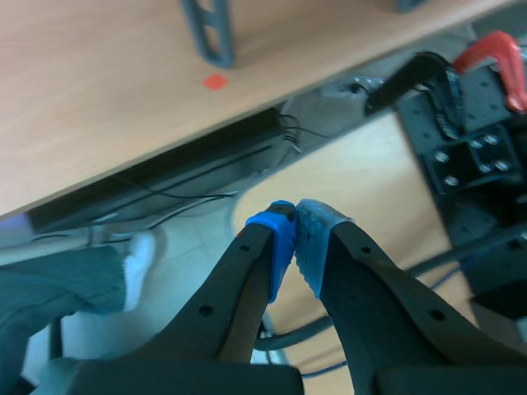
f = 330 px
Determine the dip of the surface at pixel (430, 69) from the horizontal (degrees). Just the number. 80
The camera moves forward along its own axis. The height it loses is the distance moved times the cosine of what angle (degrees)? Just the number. 3
